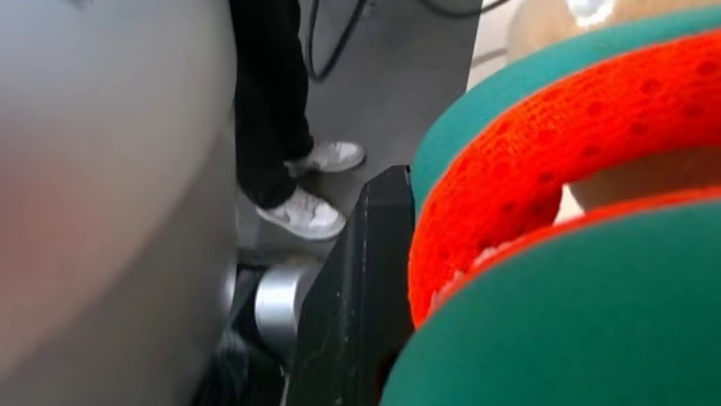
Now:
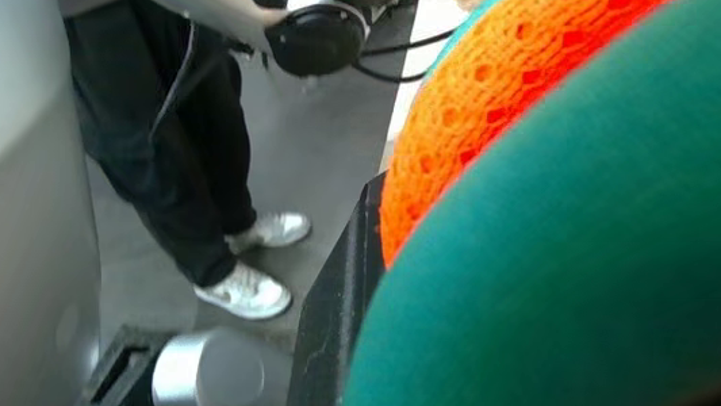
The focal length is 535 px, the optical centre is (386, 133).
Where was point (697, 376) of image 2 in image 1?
out of view
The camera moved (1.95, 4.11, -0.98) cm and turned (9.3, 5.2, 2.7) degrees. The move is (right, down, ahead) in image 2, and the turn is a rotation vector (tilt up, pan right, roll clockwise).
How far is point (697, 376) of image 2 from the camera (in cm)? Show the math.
Same point in image 1: out of view, so can't triangulate
Depth by eye ≈ 5.8 cm
